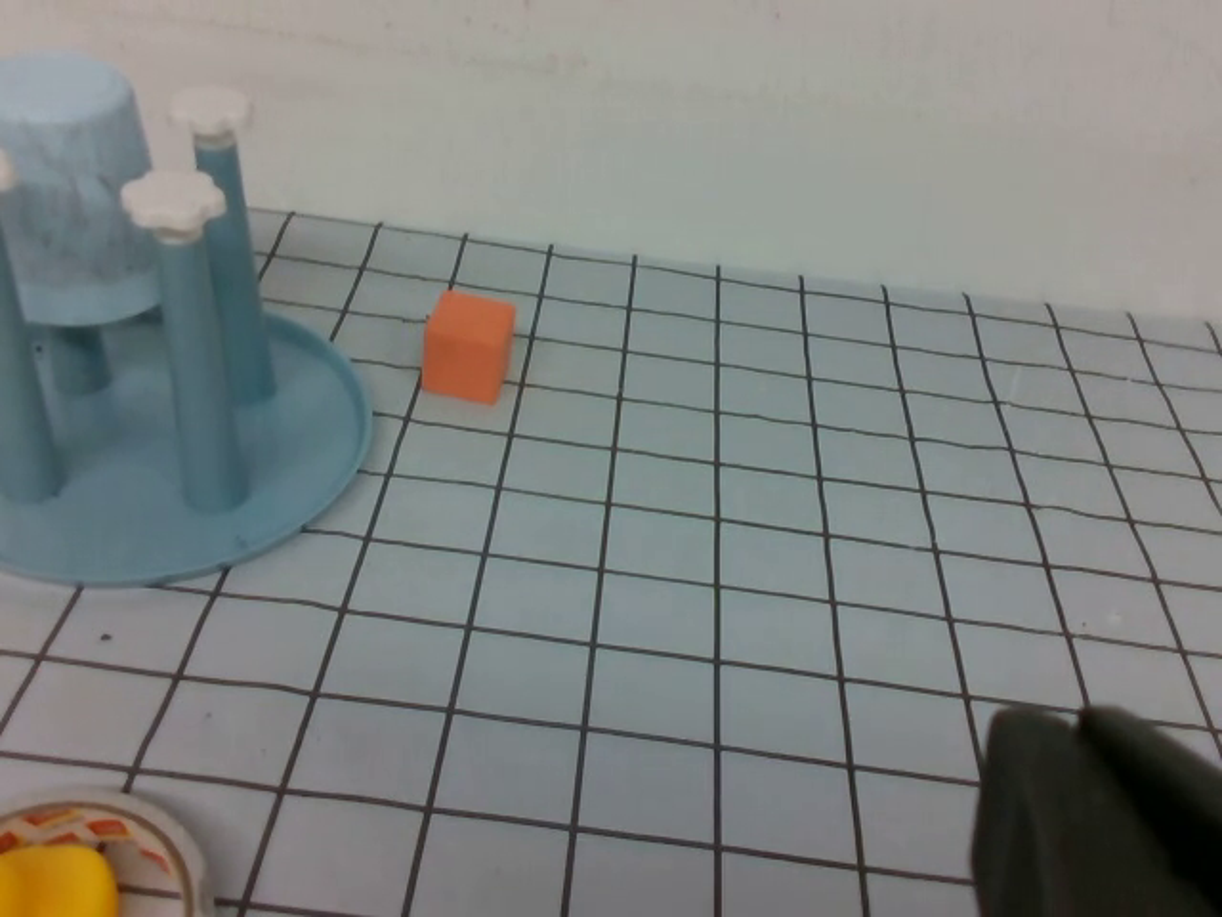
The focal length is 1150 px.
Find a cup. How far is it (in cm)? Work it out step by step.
Pixel: (75, 188)
Opposite edges: (69, 55), (80, 324)
Apparent size = √((80 − 69)² + (324 − 55)²) = 269 px
Physical size ≈ 9.3 cm
Distance = focal length × physical size / apparent size = 1150 × 9.3 / 269 = 39.8 cm
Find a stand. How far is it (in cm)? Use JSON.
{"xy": [182, 501], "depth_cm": 44.0}
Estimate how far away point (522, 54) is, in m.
0.550
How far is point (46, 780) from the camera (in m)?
0.350
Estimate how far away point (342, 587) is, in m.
0.420
